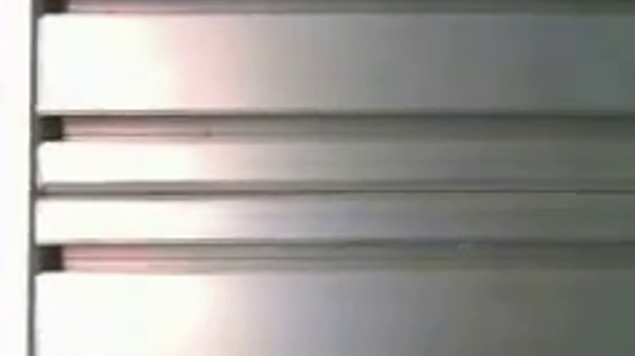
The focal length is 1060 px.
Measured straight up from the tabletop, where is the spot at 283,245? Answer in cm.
Around 0.0 cm.
